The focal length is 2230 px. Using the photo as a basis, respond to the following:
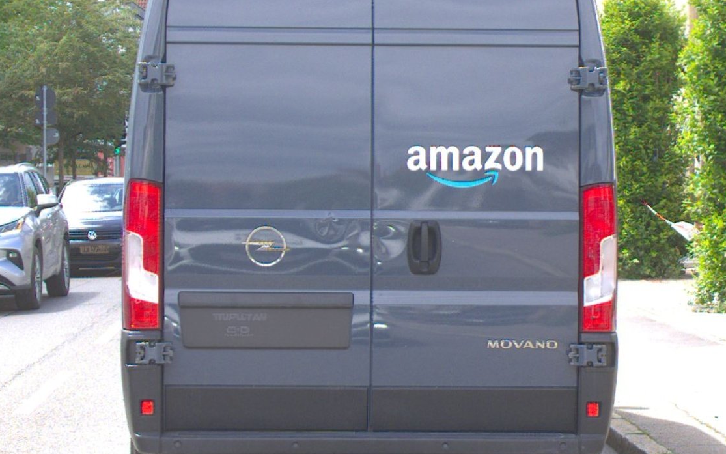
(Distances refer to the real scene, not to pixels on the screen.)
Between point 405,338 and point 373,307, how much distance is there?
17 cm

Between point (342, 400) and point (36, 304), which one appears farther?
point (36, 304)

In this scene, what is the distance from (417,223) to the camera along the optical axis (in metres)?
8.72

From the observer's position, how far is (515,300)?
28.6 ft

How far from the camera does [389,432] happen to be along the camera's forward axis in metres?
8.74

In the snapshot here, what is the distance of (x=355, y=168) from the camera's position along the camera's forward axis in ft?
28.5

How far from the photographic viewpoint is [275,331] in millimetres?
8712

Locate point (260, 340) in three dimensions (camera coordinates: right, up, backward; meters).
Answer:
(-0.40, -0.44, -8.72)

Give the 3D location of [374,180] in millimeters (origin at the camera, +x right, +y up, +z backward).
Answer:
(45, 178, -8680)

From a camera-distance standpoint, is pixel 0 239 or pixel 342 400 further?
pixel 0 239

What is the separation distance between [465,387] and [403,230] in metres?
0.66

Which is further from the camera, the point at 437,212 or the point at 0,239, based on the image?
the point at 0,239

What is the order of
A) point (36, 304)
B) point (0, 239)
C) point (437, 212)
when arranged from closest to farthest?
1. point (437, 212)
2. point (0, 239)
3. point (36, 304)

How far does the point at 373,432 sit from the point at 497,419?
49cm

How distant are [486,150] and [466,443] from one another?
1140 millimetres

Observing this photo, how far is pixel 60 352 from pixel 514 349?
11.2 metres

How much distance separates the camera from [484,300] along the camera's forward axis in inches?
344

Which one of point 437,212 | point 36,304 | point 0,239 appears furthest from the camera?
point 36,304

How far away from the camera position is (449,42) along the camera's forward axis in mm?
8717

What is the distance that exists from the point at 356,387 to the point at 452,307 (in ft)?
1.59

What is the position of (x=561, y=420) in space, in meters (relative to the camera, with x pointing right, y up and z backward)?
(0.78, -0.75, -8.77)

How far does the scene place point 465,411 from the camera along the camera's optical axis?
8.75 m

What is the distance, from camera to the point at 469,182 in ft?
28.5
